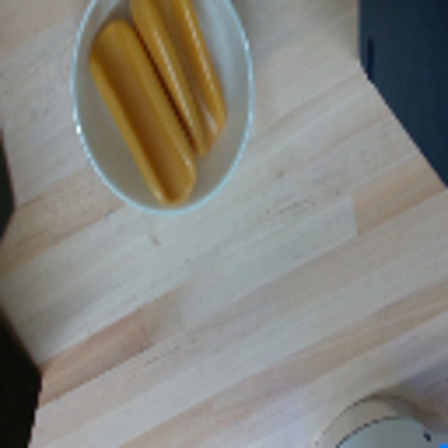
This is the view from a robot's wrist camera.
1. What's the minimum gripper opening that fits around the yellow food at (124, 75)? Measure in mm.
I'd put it at 32 mm.
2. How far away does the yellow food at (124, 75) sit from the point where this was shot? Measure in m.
0.272 m from the camera.
